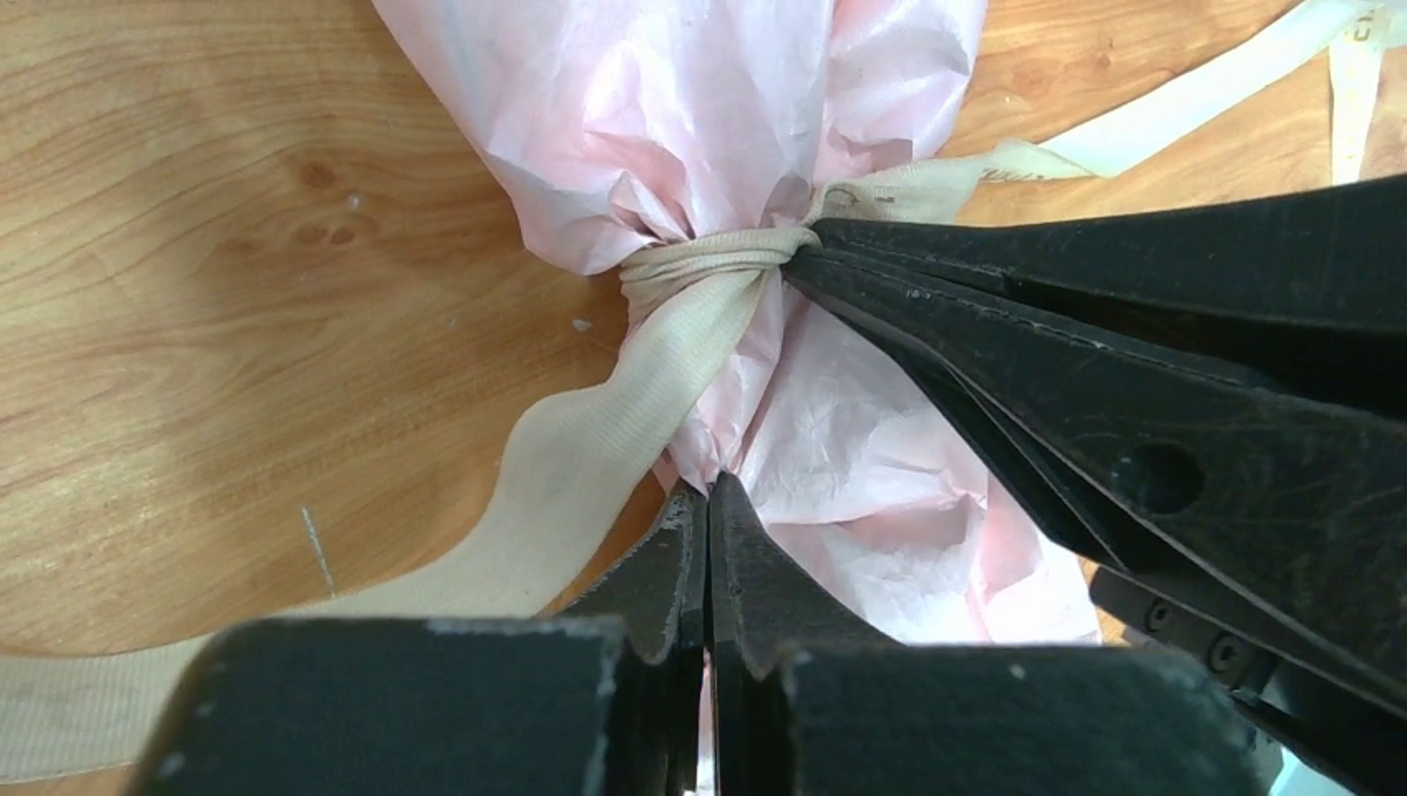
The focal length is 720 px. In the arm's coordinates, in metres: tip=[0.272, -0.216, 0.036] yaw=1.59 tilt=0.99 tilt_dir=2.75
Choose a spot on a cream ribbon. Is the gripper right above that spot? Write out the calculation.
Cream ribbon: at (80, 703)
Spot straight below the gripper: (709, 488)
Gap right in the image ≈ -0.105 m
Gap up in the image ≈ -0.034 m
Image right, in the arm's axes = (cos(yaw), sin(yaw)) = (cos(1.59), sin(1.59)) = (-0.019, 1.000)
Image up, in the arm's axes = (-sin(yaw), cos(yaw)) = (-1.000, -0.019)
Move = gap right × image right + gap up × image up = -0.105 × (-0.019, 1.000) + (-0.034) × (-1.000, -0.019) = (0.036, -0.104) m
Target = tip + move = (0.272, -0.216) + (0.036, -0.104) = (0.308, -0.320) m
Distance to move = √(0.036² + (-0.104)²) = 0.110 m
Lined up (within 0.02 m)? 0.110 ≥ 0.02, so no
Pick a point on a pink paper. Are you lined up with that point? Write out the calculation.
Pink paper: at (661, 116)
Spot straight below the gripper: (709, 488)
Gap right in the image ≈ -0.026 m
Gap up in the image ≈ 0.063 m
Image right, in the arm's axes = (cos(yaw), sin(yaw)) = (cos(1.59), sin(1.59)) = (-0.019, 1.000)
Image up, in the arm's axes = (-sin(yaw), cos(yaw)) = (-1.000, -0.019)
Move = gap right × image right + gap up × image up = -0.026 × (-0.019, 1.000) + 0.063 × (-1.000, -0.019) = (-0.063, -0.027) m
Target = tip + move = (0.272, -0.216) + (-0.063, -0.027) = (0.209, -0.243) m
Distance to move = √((-0.063)² + (-0.027)²) = 0.069 m
Lined up (within 0.02 m)? 0.069 ≥ 0.02, so no
